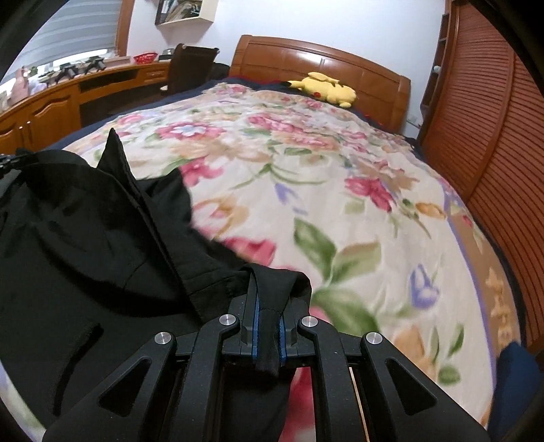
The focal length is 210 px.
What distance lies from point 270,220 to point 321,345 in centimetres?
25.5

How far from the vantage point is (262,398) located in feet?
0.357

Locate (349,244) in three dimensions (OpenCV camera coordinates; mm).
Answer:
(123, 29, 294)

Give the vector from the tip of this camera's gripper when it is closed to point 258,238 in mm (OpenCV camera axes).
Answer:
(-11, -18, 150)

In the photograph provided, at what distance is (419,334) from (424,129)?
1441 mm

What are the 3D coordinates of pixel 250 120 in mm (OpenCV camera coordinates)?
(-58, -396, 718)

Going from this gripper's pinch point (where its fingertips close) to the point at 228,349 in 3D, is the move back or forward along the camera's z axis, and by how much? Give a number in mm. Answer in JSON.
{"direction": "back", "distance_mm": 66}

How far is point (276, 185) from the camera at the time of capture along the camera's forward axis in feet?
1.271

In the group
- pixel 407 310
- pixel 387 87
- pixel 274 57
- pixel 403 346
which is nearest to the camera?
pixel 403 346

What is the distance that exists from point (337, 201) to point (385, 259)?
0.488 ft

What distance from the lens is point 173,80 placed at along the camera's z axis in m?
0.937

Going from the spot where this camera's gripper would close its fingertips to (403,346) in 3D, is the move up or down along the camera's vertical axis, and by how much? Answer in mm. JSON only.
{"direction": "down", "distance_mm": 107}

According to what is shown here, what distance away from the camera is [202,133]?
531 millimetres

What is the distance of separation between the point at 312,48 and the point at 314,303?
1.811 m

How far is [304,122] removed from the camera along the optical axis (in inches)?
34.54

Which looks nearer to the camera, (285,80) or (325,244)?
(325,244)

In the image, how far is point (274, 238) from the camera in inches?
11.23

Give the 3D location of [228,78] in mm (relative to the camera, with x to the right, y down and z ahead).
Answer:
(-295, -1164, 1343)

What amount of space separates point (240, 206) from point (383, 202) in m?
0.312

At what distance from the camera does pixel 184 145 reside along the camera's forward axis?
46.0 cm

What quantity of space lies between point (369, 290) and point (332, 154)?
458mm

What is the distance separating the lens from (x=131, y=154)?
15.70 inches

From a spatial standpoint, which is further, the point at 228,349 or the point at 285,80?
the point at 285,80

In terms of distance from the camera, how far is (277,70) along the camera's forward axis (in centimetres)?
133.7

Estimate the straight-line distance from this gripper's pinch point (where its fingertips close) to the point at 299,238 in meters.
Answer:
0.171

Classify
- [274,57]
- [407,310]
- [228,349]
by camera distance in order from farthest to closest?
1. [274,57]
2. [407,310]
3. [228,349]
